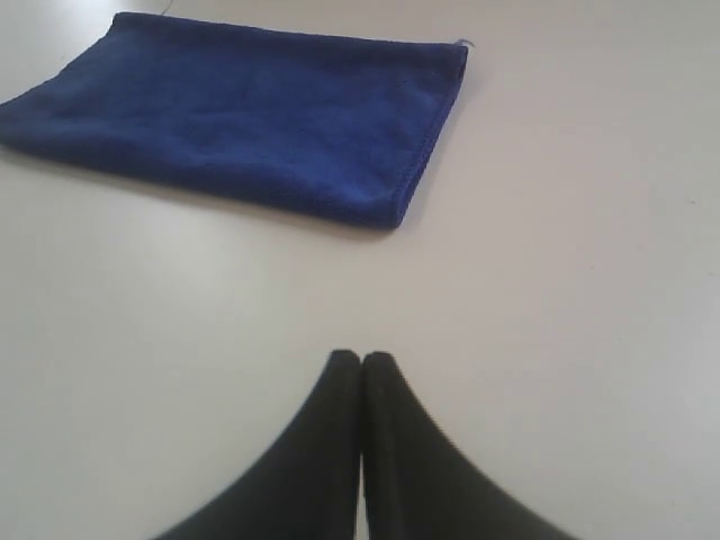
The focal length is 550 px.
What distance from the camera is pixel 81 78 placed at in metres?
0.429

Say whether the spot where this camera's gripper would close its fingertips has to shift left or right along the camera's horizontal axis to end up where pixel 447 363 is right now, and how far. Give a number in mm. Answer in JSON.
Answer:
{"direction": "right", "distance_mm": 40}

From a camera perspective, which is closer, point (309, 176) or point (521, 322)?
point (521, 322)

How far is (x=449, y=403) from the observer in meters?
0.236

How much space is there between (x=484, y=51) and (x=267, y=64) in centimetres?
16.2

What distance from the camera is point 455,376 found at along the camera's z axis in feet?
0.800

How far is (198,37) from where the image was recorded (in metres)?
0.437

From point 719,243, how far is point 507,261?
0.101 metres

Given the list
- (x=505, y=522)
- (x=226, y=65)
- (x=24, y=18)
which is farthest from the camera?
(x=24, y=18)

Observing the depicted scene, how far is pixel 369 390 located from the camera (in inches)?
3.81

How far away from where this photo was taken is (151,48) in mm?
444

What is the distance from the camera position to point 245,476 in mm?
72

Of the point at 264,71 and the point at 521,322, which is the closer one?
the point at 521,322

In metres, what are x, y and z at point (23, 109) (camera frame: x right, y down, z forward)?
(-0.245, -0.100, 0.409)

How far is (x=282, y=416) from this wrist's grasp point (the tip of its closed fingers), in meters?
0.132

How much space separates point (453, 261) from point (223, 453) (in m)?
0.143

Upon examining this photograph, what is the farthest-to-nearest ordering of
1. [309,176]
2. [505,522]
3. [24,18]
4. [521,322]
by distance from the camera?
[24,18] → [309,176] → [521,322] → [505,522]

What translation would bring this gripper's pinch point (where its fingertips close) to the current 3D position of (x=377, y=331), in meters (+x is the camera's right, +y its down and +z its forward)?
(0.009, 0.008, 0.144)

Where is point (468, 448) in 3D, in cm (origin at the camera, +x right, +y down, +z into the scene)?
(4.4, 8.0, 22.2)

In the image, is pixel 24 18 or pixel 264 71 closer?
pixel 264 71

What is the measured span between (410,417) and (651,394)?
181mm

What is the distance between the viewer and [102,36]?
0.489m

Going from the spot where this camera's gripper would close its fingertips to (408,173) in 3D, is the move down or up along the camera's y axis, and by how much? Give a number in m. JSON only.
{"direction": "up", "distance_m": 0.074}

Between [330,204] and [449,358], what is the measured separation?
112 millimetres

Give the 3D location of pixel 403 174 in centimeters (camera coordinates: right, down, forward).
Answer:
(2.6, -4.1, 31.7)

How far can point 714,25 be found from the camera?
402 mm
